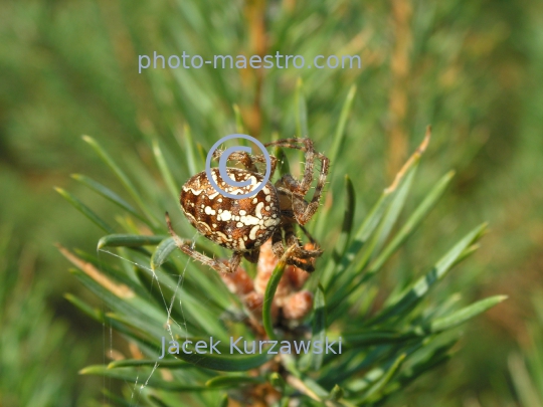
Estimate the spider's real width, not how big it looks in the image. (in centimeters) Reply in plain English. I'd put it at 1.5 cm.
